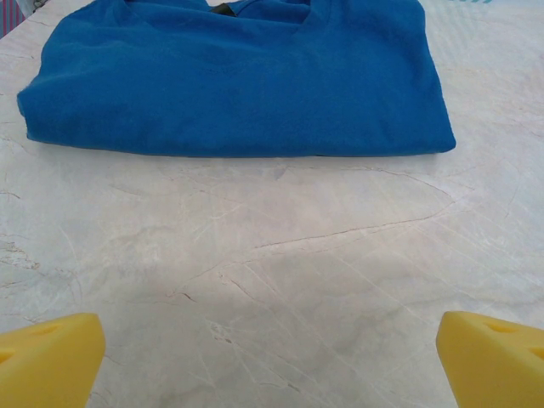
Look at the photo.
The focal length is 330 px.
closer: point column 301, row 252 or point column 212, row 130: point column 301, row 252
camera depth of point column 47, row 297: 14.9cm
point column 390, row 119 z distance from camera: 20.0cm
point column 244, row 231 to point column 390, row 119 dist: 11.1cm
depth of point column 242, row 18: 23.6cm
depth reading for point column 518, row 253: 16.9cm
true distance point column 301, row 252 to point column 518, row 253: 11.2cm
Distance (point column 47, row 297, point column 242, row 18): 21.2cm
